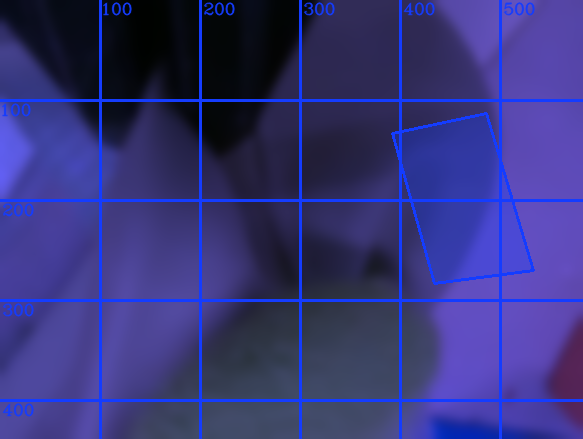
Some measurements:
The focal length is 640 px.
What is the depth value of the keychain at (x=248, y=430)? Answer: Roughly 0.073 metres.
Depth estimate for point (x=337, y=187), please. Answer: Roughly 0.105 metres.
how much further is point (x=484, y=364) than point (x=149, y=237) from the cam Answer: Roughly 0.369 metres.
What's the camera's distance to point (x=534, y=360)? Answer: Roughly 0.459 metres.
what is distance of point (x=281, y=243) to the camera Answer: Roughly 0.093 metres.
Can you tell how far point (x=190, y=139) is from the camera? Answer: Roughly 0.077 metres.
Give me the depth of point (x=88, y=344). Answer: Roughly 0.079 metres.
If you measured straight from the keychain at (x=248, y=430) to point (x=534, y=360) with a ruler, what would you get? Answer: Roughly 0.428 metres.
